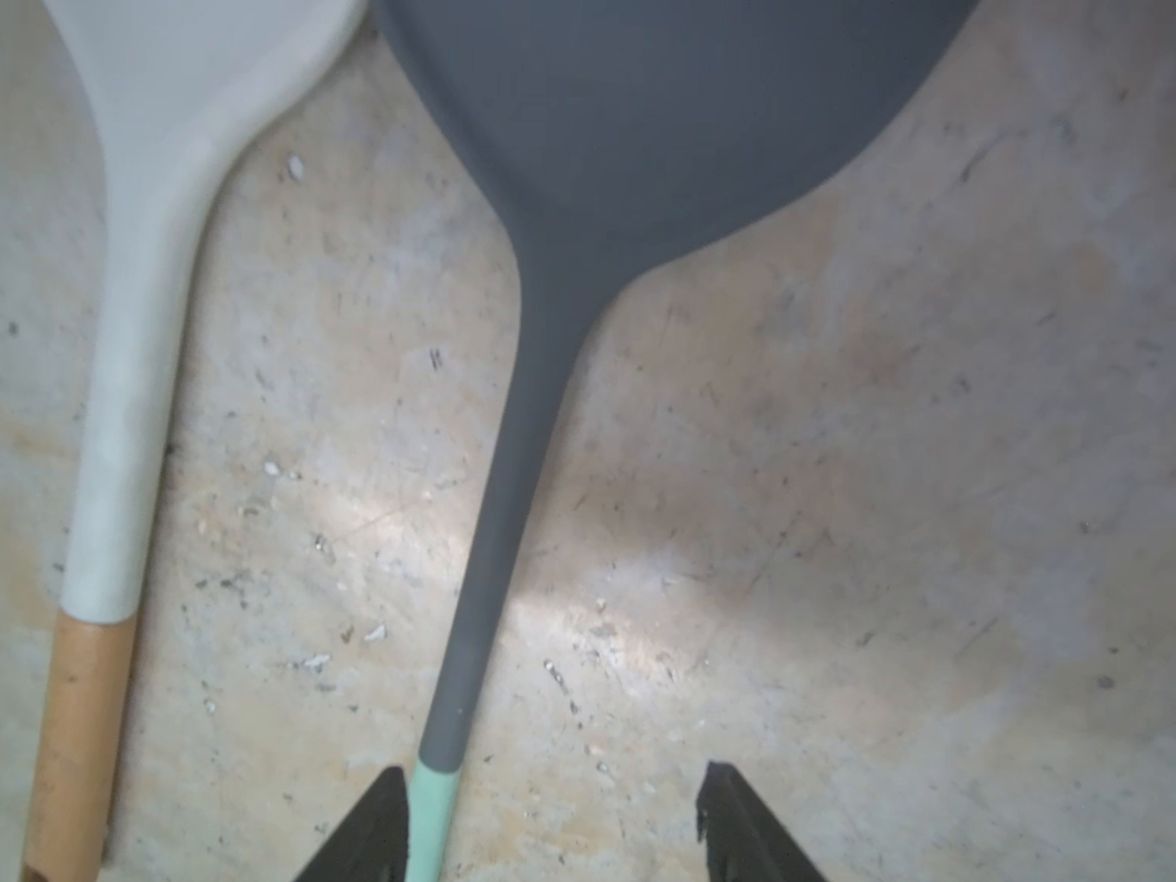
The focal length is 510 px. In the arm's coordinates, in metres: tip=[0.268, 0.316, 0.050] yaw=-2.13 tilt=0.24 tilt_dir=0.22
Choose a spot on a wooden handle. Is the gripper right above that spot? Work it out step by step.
Wooden handle: pixel (91, 651)
Where the gripper would land: (589, 656)
Offset right in the image ≈ -0.138 m
Offset up in the image ≈ -0.006 m
Image right, in the arm's axes = (cos(yaw), sin(yaw)) = (cos(-2.13), sin(-2.13)) = (-0.531, -0.848)
Image up, in the arm's axes = (-sin(yaw), cos(yaw)) = (0.848, -0.531)
Move = offset right · image right + offset up · image up = -0.138 · (-0.531, -0.848) + (-0.006) · (0.848, -0.531) = (0.068, 0.120) m
New position = tip + move = (0.268, 0.316) + (0.068, 0.120) = (0.336, 0.436) m
Length of the move = √(0.068² + 0.120²) = 0.138 m
Lined up (within 0.02 m)? 0.138 ≥ 0.02, so no
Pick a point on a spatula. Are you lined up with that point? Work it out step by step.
Spatula: pixel (192, 71)
Where the gripper would land: (589, 656)
Offset right in the image ≈ -0.083 m
Offset up in the image ≈ 0.121 m
Image right, in the arm's axes = (cos(yaw), sin(yaw)) = (cos(-2.13), sin(-2.13)) = (-0.531, -0.848)
Image up, in the arm's axes = (-sin(yaw), cos(yaw)) = (0.848, -0.531)
Move = offset right · image right + offset up · image up = -0.083 · (-0.531, -0.848) + 0.121 · (0.848, -0.531) = (0.147, 0.006) m
New position = tip + move = (0.268, 0.316) + (0.147, 0.006) = (0.415, 0.322) m
Length of the move = √(0.147² + 0.006²) = 0.147 m
Lined up (within 0.02 m)? 0.147 ≥ 0.02, so no
